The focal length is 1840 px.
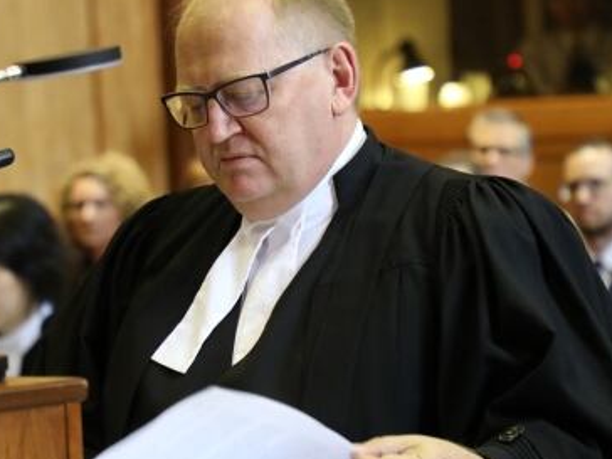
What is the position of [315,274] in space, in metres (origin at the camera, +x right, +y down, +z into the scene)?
(0.01, 0.06, 2.63)

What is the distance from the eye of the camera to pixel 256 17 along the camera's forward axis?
102 inches

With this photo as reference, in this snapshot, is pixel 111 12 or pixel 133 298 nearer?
pixel 133 298

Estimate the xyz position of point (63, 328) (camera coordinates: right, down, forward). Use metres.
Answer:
(-0.39, 0.16, 2.95)

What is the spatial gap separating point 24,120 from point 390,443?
21.4ft

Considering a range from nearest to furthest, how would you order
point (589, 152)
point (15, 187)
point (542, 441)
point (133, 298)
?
point (542, 441) < point (133, 298) < point (589, 152) < point (15, 187)

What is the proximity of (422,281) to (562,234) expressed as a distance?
0.70 ft

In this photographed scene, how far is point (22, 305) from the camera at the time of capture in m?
5.24

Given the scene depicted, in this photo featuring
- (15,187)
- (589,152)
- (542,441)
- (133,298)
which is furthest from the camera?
(15,187)

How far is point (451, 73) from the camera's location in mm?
9305

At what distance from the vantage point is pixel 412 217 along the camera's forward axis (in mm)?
2620

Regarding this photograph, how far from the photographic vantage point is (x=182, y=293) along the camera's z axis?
2.81 meters

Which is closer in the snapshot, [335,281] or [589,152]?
[335,281]

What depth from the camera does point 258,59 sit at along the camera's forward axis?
8.47 ft

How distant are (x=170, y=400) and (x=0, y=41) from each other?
19.2ft

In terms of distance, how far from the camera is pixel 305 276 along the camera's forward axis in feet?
8.65

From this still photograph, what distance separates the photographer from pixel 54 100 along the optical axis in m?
8.58

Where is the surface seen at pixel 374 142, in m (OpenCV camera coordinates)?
(0.10, -0.13, 2.80)

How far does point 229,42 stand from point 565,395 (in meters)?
0.68

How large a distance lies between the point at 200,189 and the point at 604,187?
11.4 feet

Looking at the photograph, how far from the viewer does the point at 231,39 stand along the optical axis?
2575 mm

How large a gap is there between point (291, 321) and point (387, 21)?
6892 mm
